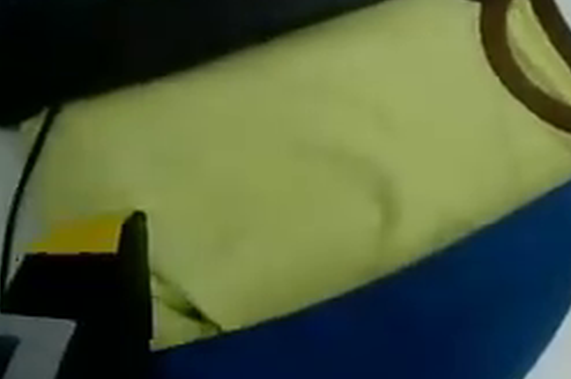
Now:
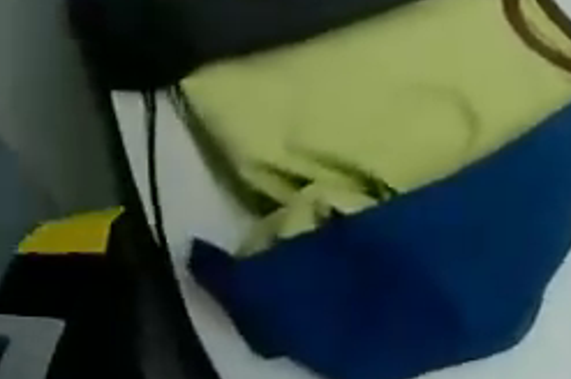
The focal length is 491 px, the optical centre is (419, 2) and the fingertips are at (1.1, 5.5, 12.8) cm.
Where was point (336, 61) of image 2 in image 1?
[214, 104]
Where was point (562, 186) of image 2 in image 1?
[512, 315]
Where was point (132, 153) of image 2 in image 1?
out of view
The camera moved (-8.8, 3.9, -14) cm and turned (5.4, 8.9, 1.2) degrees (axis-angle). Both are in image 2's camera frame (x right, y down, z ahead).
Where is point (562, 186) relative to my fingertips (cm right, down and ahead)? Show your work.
In image 1: (512, 315)
Lens distortion: too large to triangulate
Estimated depth ≈ 32.2 cm
Right of the camera ≈ 10.3 cm
Down from the camera ≈ 13.1 cm
Offset = (right, down, depth) - fingertips = (10.3, 13.1, 32.2) - (1.1, 5.5, 12.8) = (9.2, 7.6, 19.4) cm
Is that point where the fingertips would close? no
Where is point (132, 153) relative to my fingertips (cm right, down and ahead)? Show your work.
In image 1: out of view, so can't triangulate
Estimated depth ≈ 27.1 cm
Right of the camera ≈ -18.7 cm
Down from the camera ≈ 9.9 cm
Offset = (right, down, depth) - fingertips = (-18.7, 9.9, 27.1) - (1.1, 5.5, 12.8) = (-19.8, 4.4, 14.3) cm
Is that point where the fingertips would close? no
